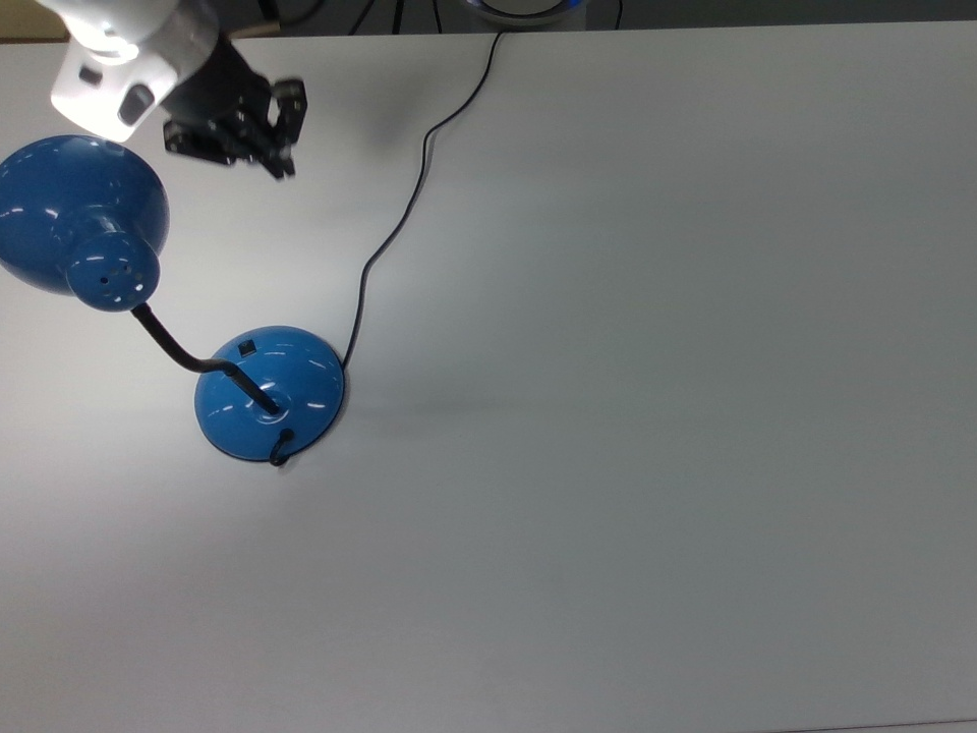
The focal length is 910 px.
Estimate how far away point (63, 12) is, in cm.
58.7
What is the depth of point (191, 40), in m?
0.639
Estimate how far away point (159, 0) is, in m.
0.605
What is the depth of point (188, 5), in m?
0.628
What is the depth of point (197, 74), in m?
0.670
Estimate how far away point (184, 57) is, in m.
0.642
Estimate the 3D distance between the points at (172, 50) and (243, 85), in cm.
8.0
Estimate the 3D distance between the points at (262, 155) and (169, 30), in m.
0.191
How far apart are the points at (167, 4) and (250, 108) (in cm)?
13.6
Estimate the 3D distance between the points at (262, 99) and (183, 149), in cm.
8.7
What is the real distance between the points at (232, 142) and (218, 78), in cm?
9.1
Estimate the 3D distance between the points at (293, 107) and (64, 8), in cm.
19.5
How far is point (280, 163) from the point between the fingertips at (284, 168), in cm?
2.5
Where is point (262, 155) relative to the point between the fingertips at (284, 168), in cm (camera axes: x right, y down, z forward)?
-0.7, -0.4, -3.6
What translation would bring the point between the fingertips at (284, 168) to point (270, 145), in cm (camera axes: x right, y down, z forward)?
0.6, -0.9, -5.3
